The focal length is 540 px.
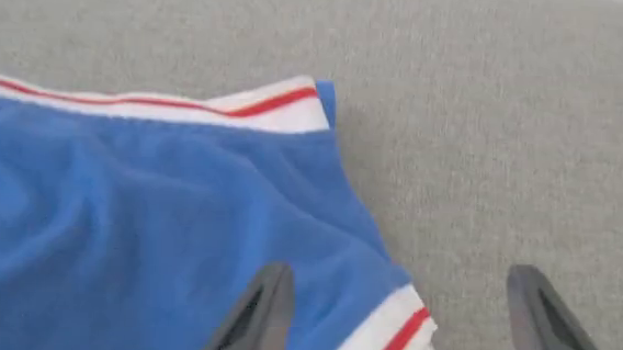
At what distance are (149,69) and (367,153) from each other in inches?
4.79

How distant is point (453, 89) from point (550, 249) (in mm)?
104

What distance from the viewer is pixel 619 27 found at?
33.7 centimetres

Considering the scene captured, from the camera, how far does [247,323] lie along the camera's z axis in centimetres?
9.3

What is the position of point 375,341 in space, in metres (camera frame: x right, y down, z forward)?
(0.019, 0.050, 0.160)

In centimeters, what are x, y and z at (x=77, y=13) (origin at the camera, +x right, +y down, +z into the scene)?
(-12.7, -8.8, 32.8)

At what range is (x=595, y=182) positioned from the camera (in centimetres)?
24.6

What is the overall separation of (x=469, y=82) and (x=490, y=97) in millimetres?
15

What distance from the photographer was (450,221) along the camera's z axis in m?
0.232

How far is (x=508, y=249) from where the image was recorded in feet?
0.731

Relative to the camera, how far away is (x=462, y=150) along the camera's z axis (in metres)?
0.258

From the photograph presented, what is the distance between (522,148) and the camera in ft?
0.852

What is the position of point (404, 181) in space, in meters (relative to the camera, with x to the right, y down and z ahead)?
(0.042, 0.003, 0.246)

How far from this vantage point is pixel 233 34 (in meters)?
0.315

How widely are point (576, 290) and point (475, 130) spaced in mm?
95

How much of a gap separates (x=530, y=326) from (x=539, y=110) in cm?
21.6

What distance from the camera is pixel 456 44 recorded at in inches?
12.36

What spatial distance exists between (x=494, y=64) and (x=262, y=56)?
129 mm
